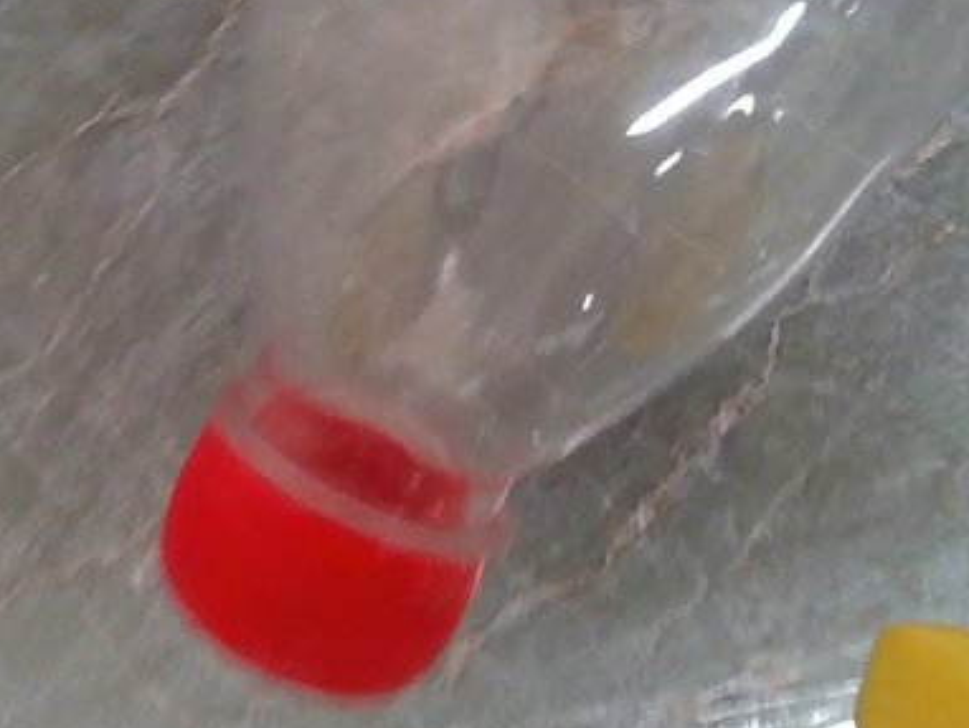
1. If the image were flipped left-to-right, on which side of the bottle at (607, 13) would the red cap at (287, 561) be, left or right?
right
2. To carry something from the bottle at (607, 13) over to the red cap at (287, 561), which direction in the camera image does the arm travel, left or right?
left
